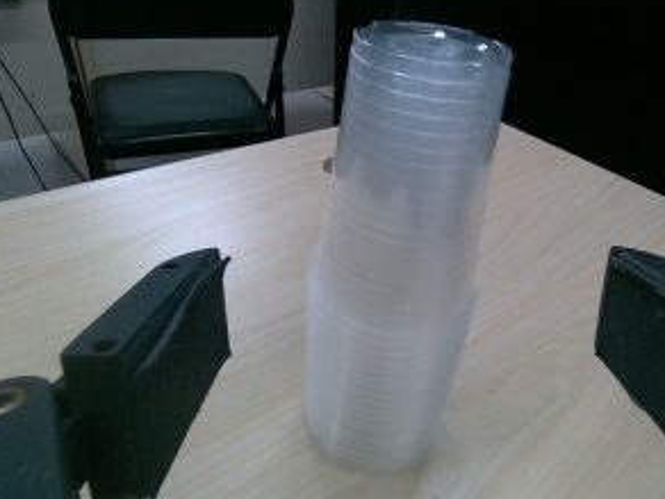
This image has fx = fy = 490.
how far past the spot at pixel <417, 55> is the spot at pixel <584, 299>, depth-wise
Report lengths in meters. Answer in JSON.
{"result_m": 0.210}
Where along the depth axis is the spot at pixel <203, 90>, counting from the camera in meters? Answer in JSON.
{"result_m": 1.196}
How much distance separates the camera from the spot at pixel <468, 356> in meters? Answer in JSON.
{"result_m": 0.295}
